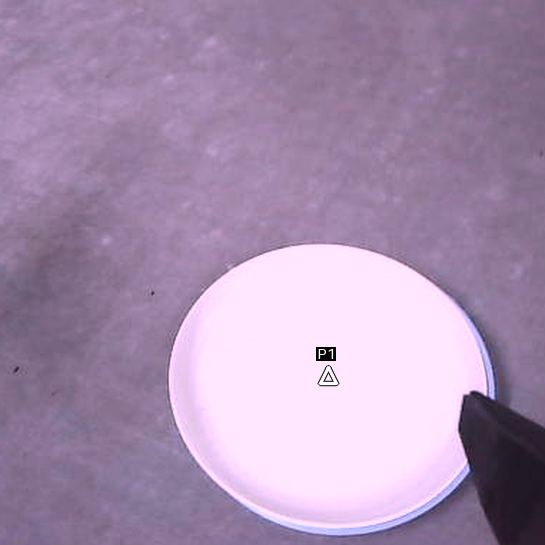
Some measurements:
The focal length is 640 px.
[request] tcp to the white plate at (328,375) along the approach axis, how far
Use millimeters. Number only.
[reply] 286
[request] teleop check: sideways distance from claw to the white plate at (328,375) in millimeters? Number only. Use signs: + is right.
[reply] 73
